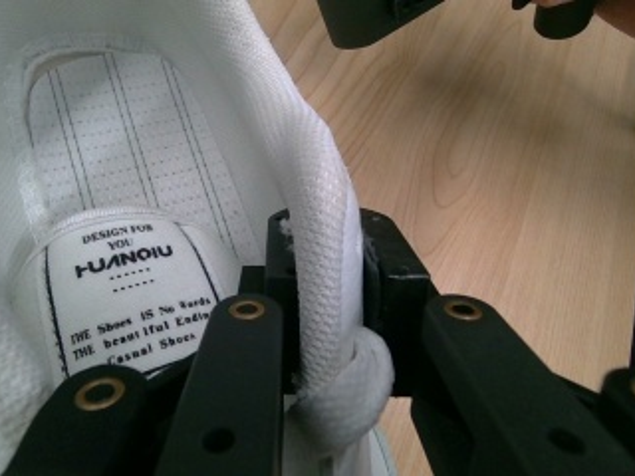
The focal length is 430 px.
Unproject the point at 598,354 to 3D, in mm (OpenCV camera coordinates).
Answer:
(137, 57, 221)

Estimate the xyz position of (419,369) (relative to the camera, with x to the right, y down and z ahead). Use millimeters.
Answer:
(18, 23, 77)

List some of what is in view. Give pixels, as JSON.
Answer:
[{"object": "insole", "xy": [127, 294]}]

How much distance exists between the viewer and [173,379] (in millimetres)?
64

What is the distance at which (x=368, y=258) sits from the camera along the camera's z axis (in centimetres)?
8.6

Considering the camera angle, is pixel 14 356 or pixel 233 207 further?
pixel 233 207

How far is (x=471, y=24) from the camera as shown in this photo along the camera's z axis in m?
0.276

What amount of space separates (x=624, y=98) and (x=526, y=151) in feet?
0.402

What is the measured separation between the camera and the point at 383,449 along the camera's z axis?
15.4 cm

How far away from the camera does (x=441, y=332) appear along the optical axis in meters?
0.069

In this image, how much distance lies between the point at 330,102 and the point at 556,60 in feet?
0.608

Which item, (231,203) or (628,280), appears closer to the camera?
(231,203)

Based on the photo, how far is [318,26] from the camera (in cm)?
22.3

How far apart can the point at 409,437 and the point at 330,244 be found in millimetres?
122

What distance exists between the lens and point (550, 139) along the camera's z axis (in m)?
0.266

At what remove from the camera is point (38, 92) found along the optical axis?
0.137 m

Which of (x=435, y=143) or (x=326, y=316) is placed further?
(x=435, y=143)

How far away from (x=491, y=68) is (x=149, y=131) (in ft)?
0.702
